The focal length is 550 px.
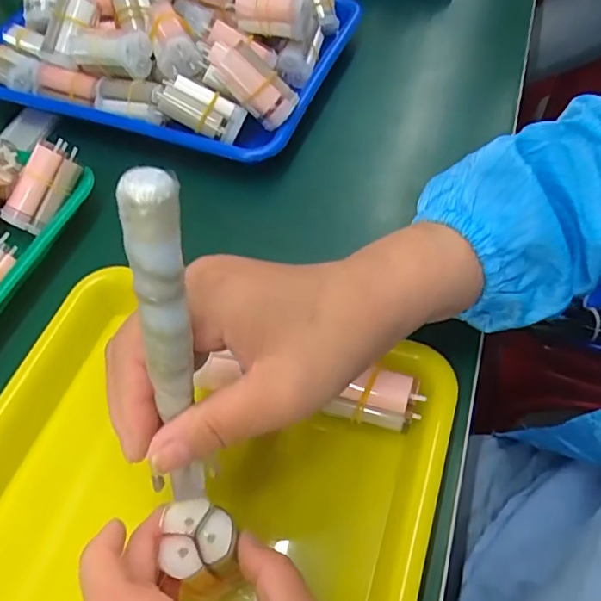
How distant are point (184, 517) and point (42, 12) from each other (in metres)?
0.49

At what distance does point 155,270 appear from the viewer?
169mm

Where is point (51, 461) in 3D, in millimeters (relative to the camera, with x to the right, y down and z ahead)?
(-160, 104, 353)

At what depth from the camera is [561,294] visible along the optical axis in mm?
286

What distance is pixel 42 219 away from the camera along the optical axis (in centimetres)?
40.3

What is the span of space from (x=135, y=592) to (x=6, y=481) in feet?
0.64

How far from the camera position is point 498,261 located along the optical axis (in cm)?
27.1

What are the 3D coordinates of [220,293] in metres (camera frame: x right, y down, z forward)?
(-0.030, -0.003, 0.204)

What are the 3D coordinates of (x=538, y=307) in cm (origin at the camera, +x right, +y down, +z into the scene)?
(12.8, 0.4, 29.6)

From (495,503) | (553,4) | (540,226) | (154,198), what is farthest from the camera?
(553,4)

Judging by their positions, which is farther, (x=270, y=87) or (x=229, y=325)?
(x=270, y=87)

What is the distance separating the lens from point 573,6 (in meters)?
0.90

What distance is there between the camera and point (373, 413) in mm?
309

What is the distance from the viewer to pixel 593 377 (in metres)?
0.67

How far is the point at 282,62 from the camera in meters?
0.49

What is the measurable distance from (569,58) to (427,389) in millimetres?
915

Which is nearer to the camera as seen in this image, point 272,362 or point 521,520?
point 272,362

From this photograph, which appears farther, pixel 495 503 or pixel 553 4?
pixel 553 4

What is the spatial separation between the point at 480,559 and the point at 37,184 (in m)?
0.42

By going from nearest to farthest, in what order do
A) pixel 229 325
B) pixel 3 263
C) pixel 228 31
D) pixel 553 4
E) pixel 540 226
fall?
pixel 229 325, pixel 540 226, pixel 3 263, pixel 228 31, pixel 553 4

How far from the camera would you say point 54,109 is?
0.48 metres

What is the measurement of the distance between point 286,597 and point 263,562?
0.064 feet

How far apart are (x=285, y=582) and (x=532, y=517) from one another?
24.8cm
